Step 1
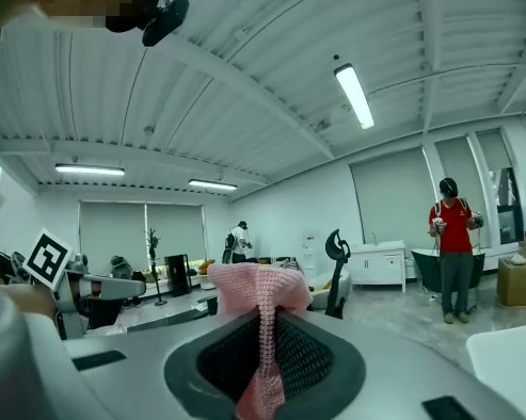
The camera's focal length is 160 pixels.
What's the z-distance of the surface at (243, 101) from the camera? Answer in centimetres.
184 cm
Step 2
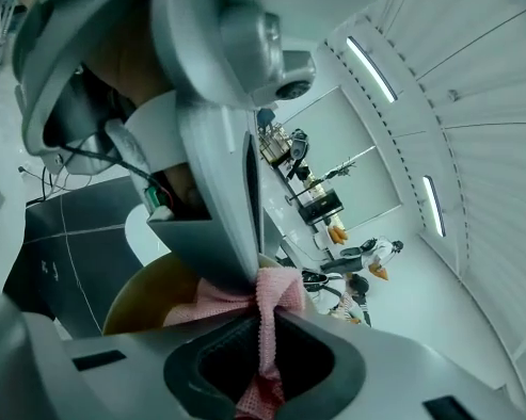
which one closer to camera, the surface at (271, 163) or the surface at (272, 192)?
the surface at (272, 192)
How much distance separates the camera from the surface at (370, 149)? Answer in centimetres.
334 cm
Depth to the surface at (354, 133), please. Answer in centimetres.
337 cm
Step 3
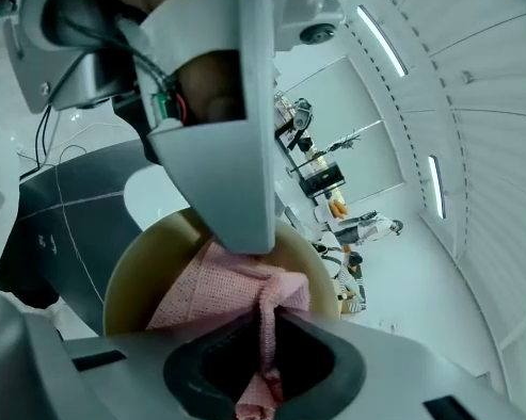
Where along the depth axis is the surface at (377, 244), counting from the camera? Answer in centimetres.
356 cm
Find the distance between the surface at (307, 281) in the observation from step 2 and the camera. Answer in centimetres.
150 cm
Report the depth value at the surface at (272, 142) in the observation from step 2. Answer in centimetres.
393 cm
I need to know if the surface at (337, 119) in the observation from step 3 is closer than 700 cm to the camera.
yes
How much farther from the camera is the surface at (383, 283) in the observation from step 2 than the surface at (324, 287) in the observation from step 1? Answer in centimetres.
64 cm
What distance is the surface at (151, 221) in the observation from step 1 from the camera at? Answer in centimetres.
378 cm
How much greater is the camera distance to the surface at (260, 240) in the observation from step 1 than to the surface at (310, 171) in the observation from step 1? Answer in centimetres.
86 cm
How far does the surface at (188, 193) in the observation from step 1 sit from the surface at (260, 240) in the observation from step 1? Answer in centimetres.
256 cm
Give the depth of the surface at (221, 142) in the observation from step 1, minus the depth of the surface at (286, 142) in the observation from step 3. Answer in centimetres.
-126 cm
